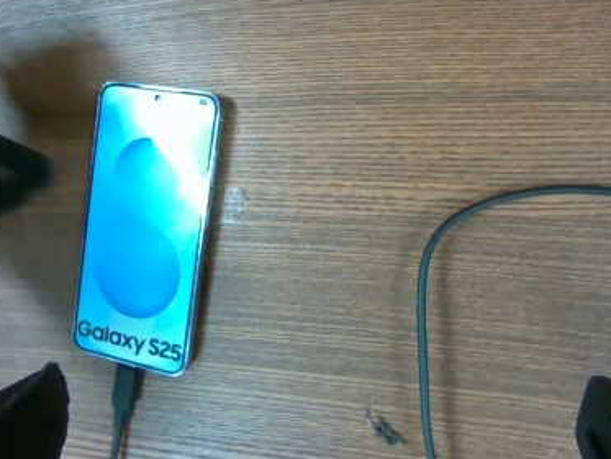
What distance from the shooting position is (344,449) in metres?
0.268

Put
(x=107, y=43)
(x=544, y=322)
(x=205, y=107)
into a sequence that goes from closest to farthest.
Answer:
(x=544, y=322)
(x=205, y=107)
(x=107, y=43)

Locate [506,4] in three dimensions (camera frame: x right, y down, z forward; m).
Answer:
(0.092, -0.103, 0.233)

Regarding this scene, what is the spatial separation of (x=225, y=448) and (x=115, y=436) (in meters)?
0.064

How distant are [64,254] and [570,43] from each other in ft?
0.915

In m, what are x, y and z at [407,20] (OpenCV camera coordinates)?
(0.048, -0.099, 0.245)

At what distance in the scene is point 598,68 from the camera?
226 mm

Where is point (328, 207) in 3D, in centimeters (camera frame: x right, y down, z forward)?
(1.2, -1.1, 26.1)

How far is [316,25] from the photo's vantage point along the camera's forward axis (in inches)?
10.06

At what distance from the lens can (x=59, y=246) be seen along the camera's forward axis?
300 mm

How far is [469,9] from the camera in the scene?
0.779ft

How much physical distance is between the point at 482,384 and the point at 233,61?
19.9 cm

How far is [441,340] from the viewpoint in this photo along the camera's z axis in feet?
0.828

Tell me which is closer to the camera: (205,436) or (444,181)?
(444,181)

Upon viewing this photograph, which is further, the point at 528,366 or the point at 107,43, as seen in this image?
the point at 107,43

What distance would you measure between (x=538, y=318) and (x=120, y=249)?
0.209 m

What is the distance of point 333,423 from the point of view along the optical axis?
269mm

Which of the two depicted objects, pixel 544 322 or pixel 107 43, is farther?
pixel 107 43

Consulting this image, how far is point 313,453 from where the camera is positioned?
0.272 m

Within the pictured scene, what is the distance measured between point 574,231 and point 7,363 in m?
0.312

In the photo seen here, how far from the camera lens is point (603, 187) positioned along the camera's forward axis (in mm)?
229

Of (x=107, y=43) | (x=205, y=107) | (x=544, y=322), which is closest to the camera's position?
(x=544, y=322)

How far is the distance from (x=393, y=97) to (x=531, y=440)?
6.77 inches
